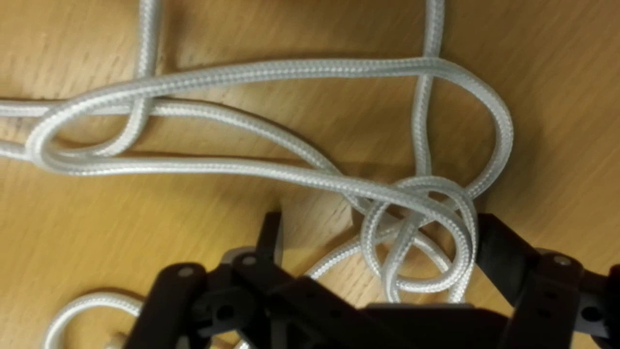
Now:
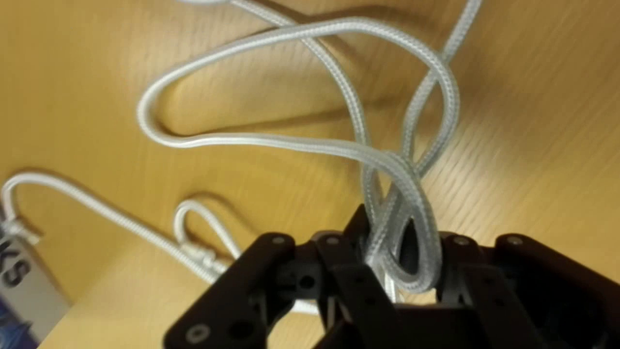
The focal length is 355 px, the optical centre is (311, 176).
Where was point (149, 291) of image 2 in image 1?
out of view
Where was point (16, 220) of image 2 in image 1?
out of view
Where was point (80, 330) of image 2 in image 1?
out of view
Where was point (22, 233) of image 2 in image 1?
out of view
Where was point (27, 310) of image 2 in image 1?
out of view
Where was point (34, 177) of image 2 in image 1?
out of view
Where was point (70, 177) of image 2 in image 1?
out of view
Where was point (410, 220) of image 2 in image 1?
on the gripper
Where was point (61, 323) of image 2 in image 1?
out of view
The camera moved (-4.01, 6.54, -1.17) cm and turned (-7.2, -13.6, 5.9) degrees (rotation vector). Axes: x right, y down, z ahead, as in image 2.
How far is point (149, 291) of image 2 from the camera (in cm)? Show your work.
Same point in image 1: out of view, so can't triangulate
Depth ≈ 29.4 cm
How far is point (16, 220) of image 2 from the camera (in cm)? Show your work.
Same point in image 1: out of view, so can't triangulate
Depth ≈ 27.3 cm
